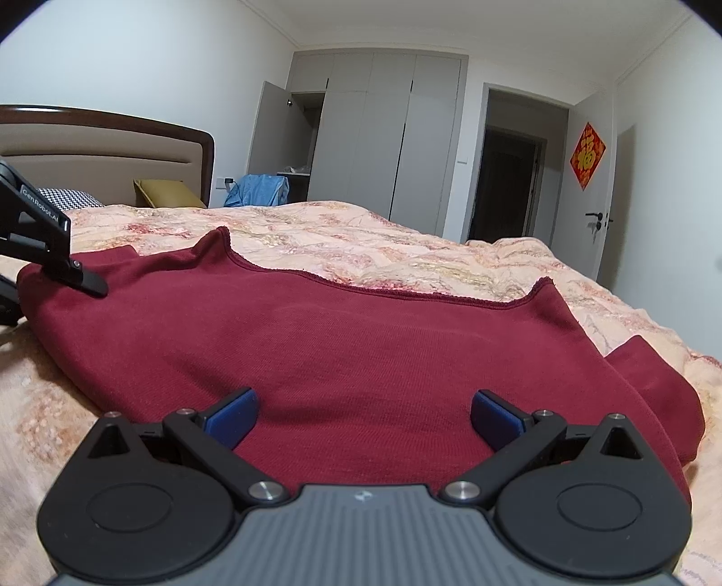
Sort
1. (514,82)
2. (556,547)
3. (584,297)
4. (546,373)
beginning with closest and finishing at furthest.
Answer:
(556,547) < (546,373) < (584,297) < (514,82)

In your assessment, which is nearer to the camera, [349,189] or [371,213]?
[371,213]

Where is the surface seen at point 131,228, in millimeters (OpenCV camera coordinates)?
(-514, -183, 586)

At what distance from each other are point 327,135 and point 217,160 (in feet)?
3.512

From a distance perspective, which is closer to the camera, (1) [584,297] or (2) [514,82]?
(1) [584,297]

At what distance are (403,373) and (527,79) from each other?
328.2cm

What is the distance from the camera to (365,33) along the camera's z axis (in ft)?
8.075

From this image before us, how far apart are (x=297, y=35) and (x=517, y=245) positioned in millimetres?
3222

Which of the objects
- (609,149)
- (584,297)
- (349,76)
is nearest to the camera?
(584,297)

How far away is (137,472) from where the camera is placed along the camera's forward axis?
0.051 metres

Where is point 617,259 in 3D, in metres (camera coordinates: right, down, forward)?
(1.911, -0.396, 1.998)

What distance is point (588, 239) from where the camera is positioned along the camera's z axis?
6.357 ft

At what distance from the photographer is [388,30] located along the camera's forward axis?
7.871 feet

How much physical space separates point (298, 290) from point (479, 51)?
3.283 meters

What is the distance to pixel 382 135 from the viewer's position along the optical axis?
2.722 metres

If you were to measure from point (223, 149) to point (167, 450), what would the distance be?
9.549 feet

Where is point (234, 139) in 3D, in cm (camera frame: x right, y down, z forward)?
(-112.7, -148.7, 244.9)

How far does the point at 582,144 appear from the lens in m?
2.005

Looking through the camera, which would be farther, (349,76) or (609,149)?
(349,76)

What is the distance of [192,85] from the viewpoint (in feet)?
5.913

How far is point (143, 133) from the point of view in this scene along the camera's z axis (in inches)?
55.45

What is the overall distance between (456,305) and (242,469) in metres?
0.268

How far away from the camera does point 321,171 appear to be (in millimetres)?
2945
